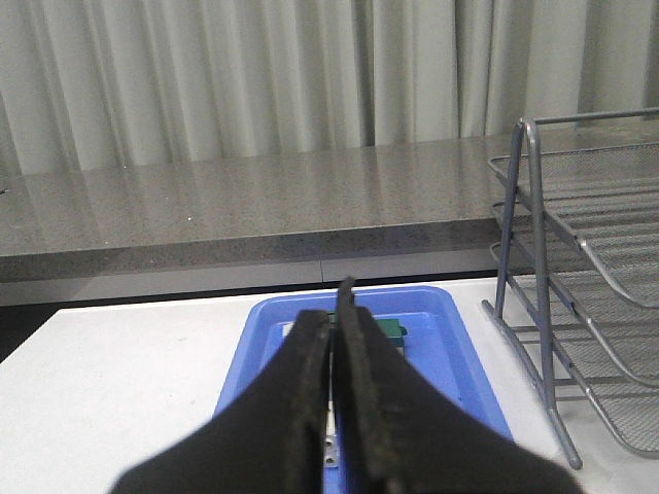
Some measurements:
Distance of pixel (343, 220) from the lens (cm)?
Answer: The depth is 76.9 cm.
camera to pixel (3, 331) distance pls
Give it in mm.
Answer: About 815 mm from the camera.
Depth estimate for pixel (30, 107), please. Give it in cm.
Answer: Depth: 127.0 cm.
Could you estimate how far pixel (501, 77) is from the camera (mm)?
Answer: Depth: 1180 mm.
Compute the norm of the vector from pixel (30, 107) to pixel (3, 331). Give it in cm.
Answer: Roughly 68.7 cm in a straight line.
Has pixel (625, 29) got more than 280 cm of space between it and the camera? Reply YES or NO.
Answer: NO
